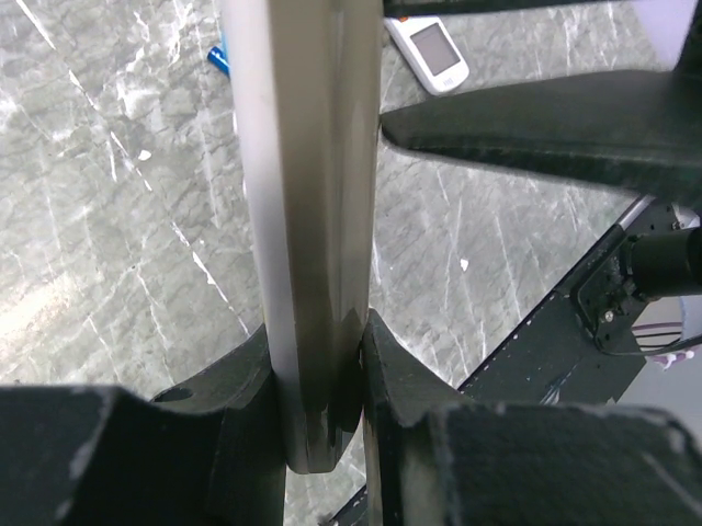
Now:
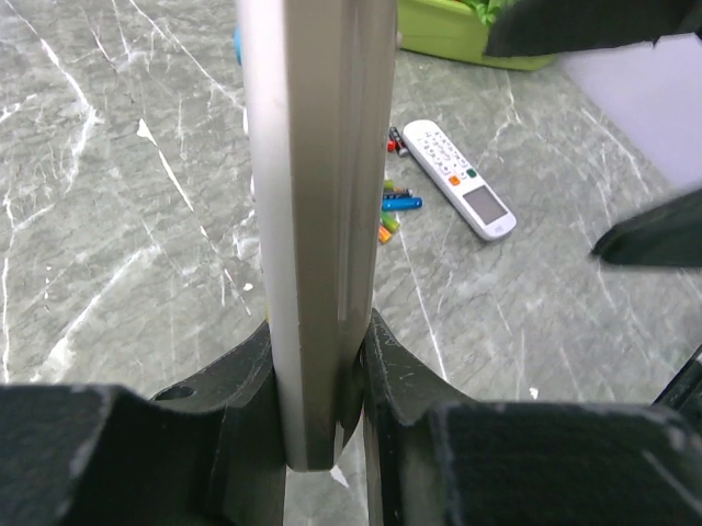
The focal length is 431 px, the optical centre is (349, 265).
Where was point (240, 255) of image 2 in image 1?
[130, 114]
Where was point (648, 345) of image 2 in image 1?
[579, 212]
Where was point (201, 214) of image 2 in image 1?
[67, 53]
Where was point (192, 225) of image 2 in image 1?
[56, 70]
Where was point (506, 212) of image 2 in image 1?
[458, 59]
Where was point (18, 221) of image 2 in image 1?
out of view
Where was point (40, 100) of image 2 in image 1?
out of view
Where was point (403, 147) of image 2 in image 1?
out of view
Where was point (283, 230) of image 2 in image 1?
moved
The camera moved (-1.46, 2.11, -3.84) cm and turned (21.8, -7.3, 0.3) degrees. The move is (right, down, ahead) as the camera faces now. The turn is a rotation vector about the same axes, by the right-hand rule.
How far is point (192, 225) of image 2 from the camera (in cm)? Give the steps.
In image 1: (56, 70)
Lens distortion: small
Without the rotation = (56, 70) rotated by (-21.8, 7.3, -0.3) degrees = (150, 254)
Disparity in x = 150 - 192 = -42 px
Pixels from centre = 150 - 349 = -199 px
Depth = (focal length * move right - pixels from centre * move ahead) / disparity = (431 * (-1.46) - (-199) * (-3.84)) / (-42) = (-629.26 - 764.16) / (-42) = -1393.42 / (-42) = 33.2 cm
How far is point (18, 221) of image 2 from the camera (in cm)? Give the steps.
In image 1: out of view, so can't triangulate
Estimated depth: about 28.4 cm
